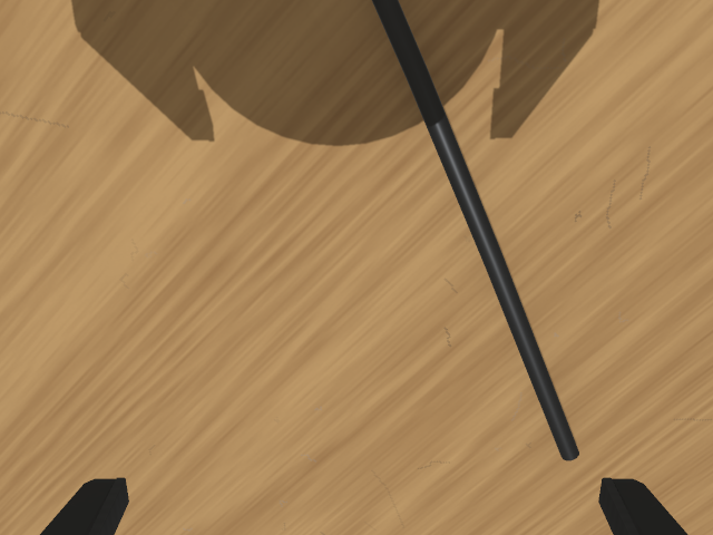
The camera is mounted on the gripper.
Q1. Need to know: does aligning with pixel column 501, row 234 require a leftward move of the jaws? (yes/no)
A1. no

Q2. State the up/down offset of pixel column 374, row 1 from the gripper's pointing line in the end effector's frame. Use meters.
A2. up by 0.065

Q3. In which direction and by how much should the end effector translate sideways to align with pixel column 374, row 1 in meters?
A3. right by 0.003

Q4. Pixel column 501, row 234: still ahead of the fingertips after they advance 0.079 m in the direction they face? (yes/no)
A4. yes

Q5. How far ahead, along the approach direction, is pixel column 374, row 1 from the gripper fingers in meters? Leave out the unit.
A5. 0.103

